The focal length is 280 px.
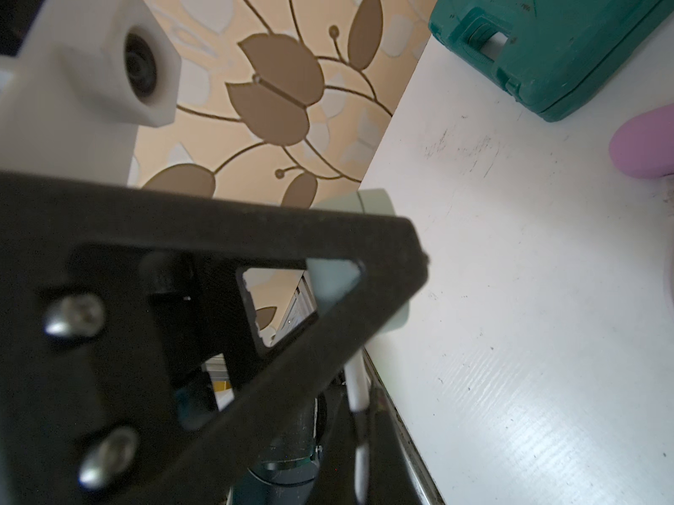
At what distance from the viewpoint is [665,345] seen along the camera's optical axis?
160 mm

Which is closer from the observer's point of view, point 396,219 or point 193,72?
point 396,219

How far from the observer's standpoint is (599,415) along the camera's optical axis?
0.590 ft

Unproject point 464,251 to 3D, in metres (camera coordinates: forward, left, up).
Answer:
(0.294, -0.138, 0.001)

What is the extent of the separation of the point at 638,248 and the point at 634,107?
0.104 meters

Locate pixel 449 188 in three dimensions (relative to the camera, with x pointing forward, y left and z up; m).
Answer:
(0.330, -0.136, 0.072)

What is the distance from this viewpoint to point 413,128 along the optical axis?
0.414 metres

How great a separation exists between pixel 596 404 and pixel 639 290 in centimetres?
7.8

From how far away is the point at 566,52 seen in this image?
20.1 centimetres

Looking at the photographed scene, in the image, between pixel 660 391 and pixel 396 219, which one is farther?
pixel 660 391

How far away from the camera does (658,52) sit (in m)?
0.189

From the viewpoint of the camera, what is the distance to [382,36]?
462mm

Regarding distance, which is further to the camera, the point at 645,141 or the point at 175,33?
the point at 175,33

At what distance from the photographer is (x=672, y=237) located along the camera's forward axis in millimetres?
166

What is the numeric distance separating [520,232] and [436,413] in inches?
7.31

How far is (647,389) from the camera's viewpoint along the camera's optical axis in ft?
0.535

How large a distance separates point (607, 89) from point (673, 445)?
0.238m
